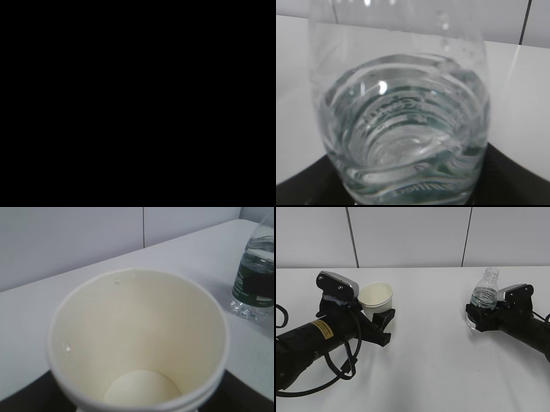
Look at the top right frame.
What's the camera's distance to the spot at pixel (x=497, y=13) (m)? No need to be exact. Depth: 0.34 m.
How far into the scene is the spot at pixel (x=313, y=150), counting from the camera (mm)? Estimated at 197 mm.
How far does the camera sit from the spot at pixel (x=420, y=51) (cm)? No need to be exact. Estimated at 36 cm.
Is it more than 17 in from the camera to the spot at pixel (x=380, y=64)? No.
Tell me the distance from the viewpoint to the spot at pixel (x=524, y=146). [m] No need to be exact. Maybe 0.18 m.
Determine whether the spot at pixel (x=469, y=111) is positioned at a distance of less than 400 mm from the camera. Yes.
